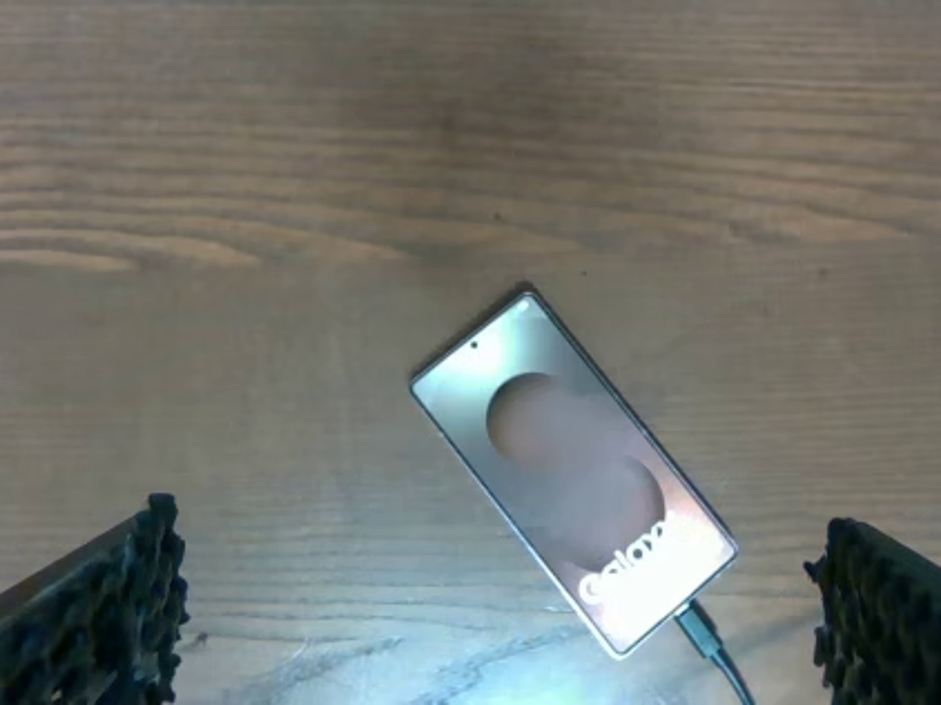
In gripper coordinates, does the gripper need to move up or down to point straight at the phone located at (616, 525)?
Down.
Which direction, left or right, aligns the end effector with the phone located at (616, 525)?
Right.
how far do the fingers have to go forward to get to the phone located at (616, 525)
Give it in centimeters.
19.3 cm.
